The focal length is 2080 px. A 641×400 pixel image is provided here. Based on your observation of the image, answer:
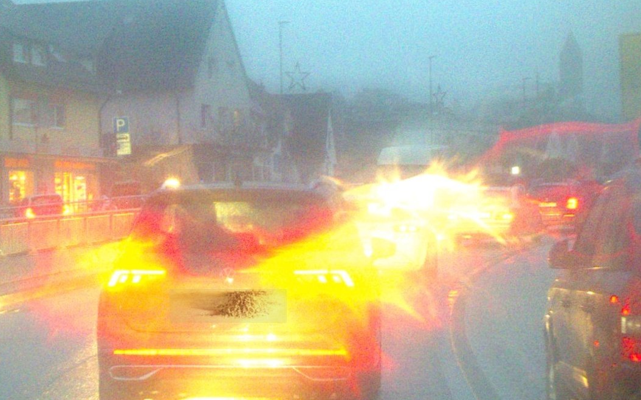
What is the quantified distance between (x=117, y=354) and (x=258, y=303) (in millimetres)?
913

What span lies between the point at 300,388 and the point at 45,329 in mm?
1587

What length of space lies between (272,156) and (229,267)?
718 millimetres

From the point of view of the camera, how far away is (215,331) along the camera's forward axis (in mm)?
12666

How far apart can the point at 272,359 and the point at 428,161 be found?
53.0 meters

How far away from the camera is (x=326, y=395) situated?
1257 cm

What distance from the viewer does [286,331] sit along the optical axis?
12619 millimetres

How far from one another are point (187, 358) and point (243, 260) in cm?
68

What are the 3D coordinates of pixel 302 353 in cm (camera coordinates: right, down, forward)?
(-11, 92, 1259)

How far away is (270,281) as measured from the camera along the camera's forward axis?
41.6 feet

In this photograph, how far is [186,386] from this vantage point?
12563 mm

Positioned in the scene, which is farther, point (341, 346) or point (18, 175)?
point (18, 175)

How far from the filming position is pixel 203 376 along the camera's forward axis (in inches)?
496

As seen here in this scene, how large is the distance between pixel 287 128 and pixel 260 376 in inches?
59.0

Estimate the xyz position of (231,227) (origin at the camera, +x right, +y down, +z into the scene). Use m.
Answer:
(-0.54, 0.17, 12.67)

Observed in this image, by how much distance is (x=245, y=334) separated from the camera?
41.5 ft

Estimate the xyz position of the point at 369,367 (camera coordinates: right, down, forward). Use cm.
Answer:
(30, 101, 1267)

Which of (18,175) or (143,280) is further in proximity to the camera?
(18,175)

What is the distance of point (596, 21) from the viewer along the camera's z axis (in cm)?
3586

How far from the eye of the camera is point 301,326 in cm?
1261
